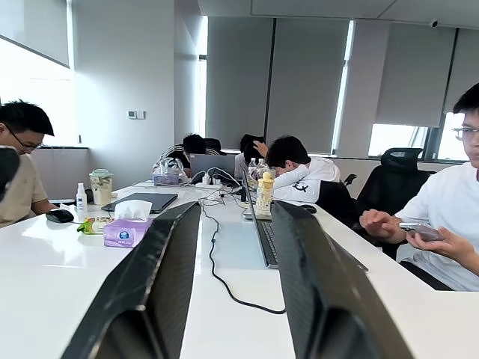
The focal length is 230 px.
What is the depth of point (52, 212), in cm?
83.2
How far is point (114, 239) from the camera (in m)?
0.630
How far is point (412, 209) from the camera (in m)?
0.918
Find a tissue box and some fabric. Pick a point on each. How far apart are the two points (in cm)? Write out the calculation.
Tissue box: pixel (125, 233), depth ~ 62.7 cm
Fabric: pixel (298, 185), depth ~ 135.8 cm
Difference across the image ~ 69.1 cm
Depth difference = 135.8 - 62.7 = 73.1 cm
Straight-line distance = sqrt(difference across the image**2 + depth difference**2) = sqrt(69.1**2 + 73.1**2) = 100.6 cm
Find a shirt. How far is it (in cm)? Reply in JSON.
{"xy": [446, 202], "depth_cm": 80.9}
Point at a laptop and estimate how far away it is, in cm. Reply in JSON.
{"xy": [170, 197], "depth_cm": 122.3}
